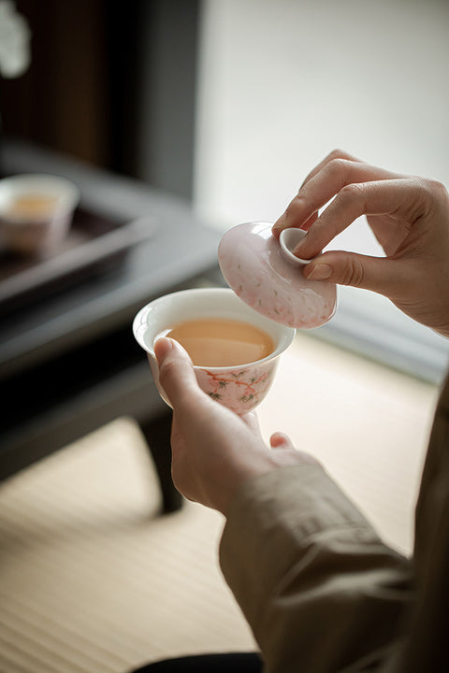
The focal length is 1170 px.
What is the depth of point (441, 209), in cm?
71.0
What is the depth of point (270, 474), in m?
0.586
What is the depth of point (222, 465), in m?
0.599
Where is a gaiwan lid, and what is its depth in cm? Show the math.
Pixel: (274, 276)
Edges: (224, 234), (326, 322)
Apparent span = √((326 - 224)² + (322 - 234)²) = 135 px
Actual span ≈ 7.6 cm
Distance from the camera = focal length × actual span / apparent span = 1170 × 7.6 / 135 = 65.9 cm
